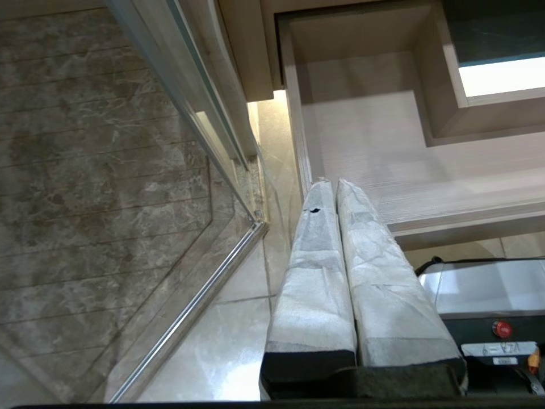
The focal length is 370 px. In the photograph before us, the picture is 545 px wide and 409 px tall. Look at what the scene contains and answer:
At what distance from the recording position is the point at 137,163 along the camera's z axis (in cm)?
98.5

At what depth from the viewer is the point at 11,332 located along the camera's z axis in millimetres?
895

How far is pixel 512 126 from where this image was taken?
66.9cm

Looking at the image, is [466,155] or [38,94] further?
[38,94]

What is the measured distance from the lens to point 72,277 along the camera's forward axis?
904mm

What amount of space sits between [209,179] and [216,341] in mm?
396

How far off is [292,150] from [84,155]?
54.1cm

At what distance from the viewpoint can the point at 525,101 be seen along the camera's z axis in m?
0.57

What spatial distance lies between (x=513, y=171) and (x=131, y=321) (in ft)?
2.84

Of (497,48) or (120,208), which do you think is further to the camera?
(120,208)

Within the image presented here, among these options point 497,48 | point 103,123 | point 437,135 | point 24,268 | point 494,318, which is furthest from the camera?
point 103,123

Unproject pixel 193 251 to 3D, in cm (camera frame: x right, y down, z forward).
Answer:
(-19.2, 11.7, 90.5)

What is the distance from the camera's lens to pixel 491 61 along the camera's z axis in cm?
75.9

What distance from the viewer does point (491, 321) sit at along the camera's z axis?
0.61 metres

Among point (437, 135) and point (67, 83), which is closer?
point (437, 135)

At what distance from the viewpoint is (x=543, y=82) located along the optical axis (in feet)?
2.39

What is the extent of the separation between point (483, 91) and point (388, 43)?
0.748ft

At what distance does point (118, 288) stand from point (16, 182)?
0.40 meters

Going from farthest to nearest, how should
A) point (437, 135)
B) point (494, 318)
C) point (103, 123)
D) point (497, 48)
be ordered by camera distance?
point (103, 123)
point (497, 48)
point (437, 135)
point (494, 318)

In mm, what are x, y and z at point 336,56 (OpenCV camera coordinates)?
(126, -293, 731)

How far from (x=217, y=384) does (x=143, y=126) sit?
26.55 inches

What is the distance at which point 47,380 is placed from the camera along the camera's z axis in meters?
0.85

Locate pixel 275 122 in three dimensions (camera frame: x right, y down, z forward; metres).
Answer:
(0.007, -0.219, 1.010)
